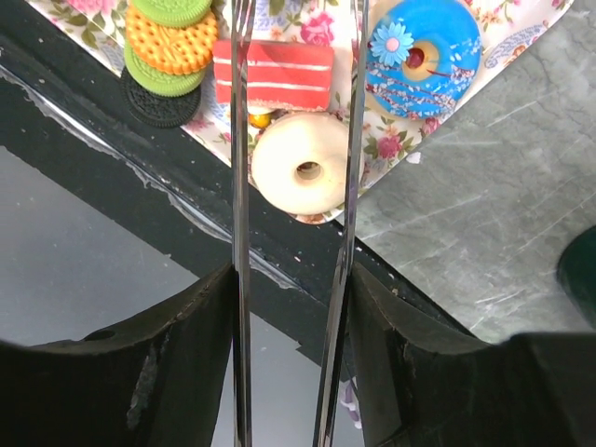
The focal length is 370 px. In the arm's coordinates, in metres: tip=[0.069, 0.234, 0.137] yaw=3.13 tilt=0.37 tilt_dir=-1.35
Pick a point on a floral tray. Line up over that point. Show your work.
Floral tray: pixel (509, 23)
Spot straight below the gripper: (311, 177)
Offset right in the picture ≈ 0.110 m
Offset up in the picture ≈ 0.085 m
Picture right, in the arm's axes = (cos(yaw), sin(yaw)) = (cos(3.13), sin(3.13)) = (-1.000, 0.012)
Picture up, in the arm's axes = (-sin(yaw), cos(yaw)) = (-0.012, -1.000)
Move = offset right × picture right + offset up × picture up = 0.110 × (-1.000, 0.012) + 0.085 × (-0.012, -1.000) = (-0.111, -0.084) m
Target = tip + move = (0.069, 0.234) + (-0.111, -0.084) = (-0.042, 0.150) m
Length of the move = √((-0.111)² + (-0.084)²) = 0.139 m
Lined up before the move (within 0.02 m)? 0.139 ≥ 0.02, so no
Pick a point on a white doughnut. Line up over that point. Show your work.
White doughnut: pixel (304, 137)
Spot straight below the gripper: (311, 177)
Offset right in the picture ≈ -0.003 m
Offset up in the picture ≈ 0.029 m
Picture right, in the arm's axes = (cos(yaw), sin(yaw)) = (cos(3.13), sin(3.13)) = (-1.000, 0.012)
Picture up, in the arm's axes = (-sin(yaw), cos(yaw)) = (-0.012, -1.000)
Move = offset right × picture right + offset up × picture up = -0.003 × (-1.000, 0.012) + 0.029 × (-0.012, -1.000) = (0.003, -0.029) m
Target = tip + move = (0.069, 0.234) + (0.003, -0.029) = (0.072, 0.205) m
Length of the move = √(0.003² + (-0.029)²) = 0.029 m
Lined up before the move (within 0.02 m)? 0.029 ≥ 0.02, so no
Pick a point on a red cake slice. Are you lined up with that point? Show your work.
Red cake slice: pixel (289, 74)
Spot straight below the gripper: (311, 177)
Offset right in the picture ≈ -0.013 m
Offset up in the picture ≈ 0.062 m
Picture right, in the arm's axes = (cos(yaw), sin(yaw)) = (cos(3.13), sin(3.13)) = (-1.000, 0.012)
Picture up, in the arm's axes = (-sin(yaw), cos(yaw)) = (-0.012, -1.000)
Move = offset right × picture right + offset up × picture up = -0.013 × (-1.000, 0.012) + 0.062 × (-0.012, -1.000) = (0.012, -0.062) m
Target = tip + move = (0.069, 0.234) + (0.012, -0.062) = (0.081, 0.172) m
Length of the move = √(0.012² + (-0.062)²) = 0.063 m
Lined up (within 0.02 m)? 0.063 ≥ 0.02, so no
